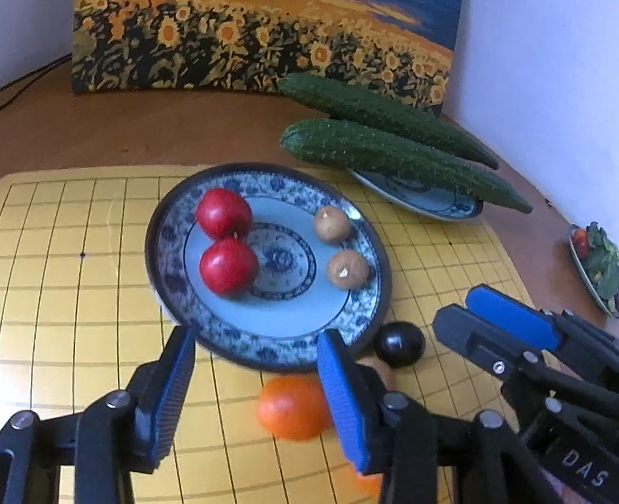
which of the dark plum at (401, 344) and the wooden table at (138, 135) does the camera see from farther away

The wooden table.

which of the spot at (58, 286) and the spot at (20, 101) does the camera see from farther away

The spot at (20, 101).

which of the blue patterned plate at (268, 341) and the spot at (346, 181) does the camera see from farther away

The spot at (346, 181).

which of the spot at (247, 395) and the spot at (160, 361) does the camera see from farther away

The spot at (247, 395).

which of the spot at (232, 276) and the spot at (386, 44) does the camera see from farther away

The spot at (386, 44).

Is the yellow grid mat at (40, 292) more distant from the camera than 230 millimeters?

No.

